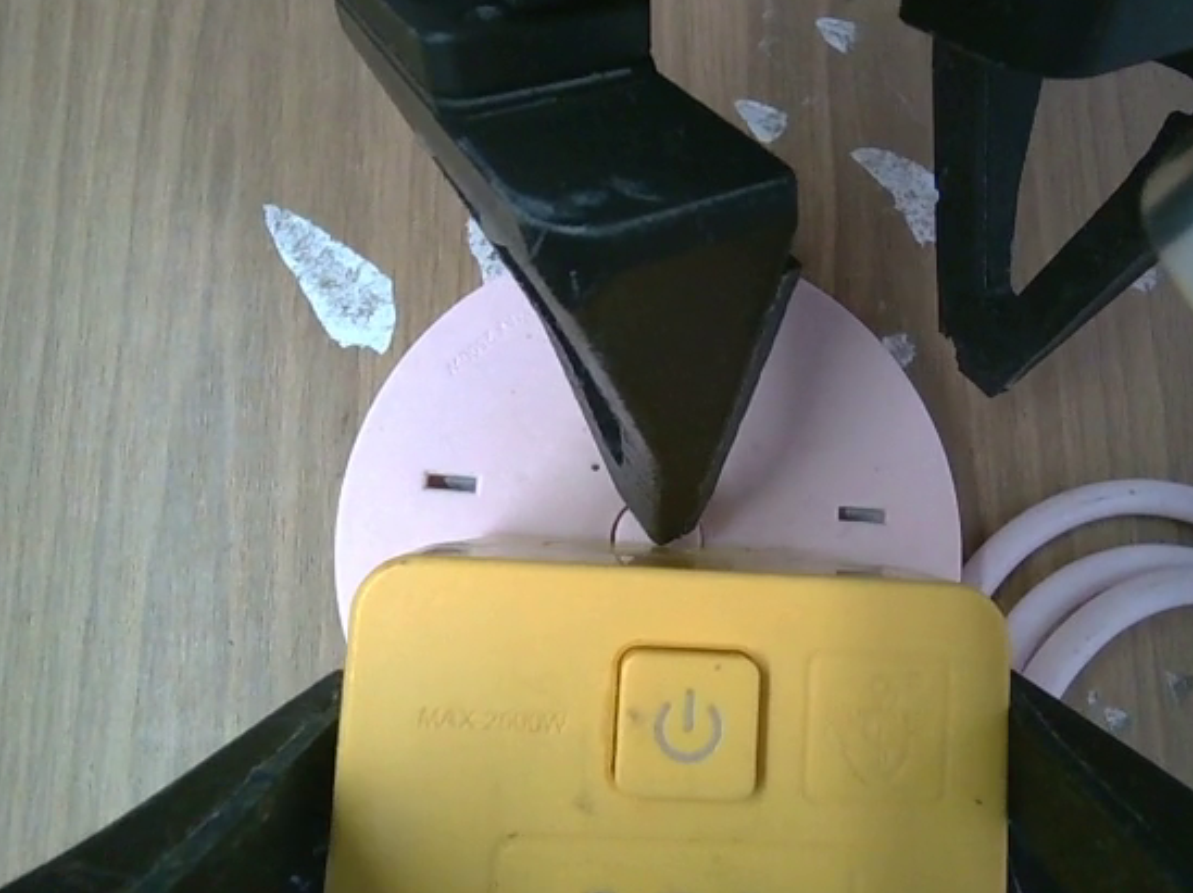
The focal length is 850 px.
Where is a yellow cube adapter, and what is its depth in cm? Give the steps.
Position in the image: (596, 748)
Endpoints: (340, 743), (1005, 743)
Span in the image = 1005 − 340 = 665 px
Physical span ≈ 6.4 cm
Depth = focal length × physical span ÷ span in the image = 850 × 6.4 ÷ 665 = 8.2 cm
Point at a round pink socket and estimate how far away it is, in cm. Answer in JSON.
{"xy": [474, 448], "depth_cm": 13.9}
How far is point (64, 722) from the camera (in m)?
0.150
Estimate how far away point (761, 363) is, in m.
0.089
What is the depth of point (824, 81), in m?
0.182
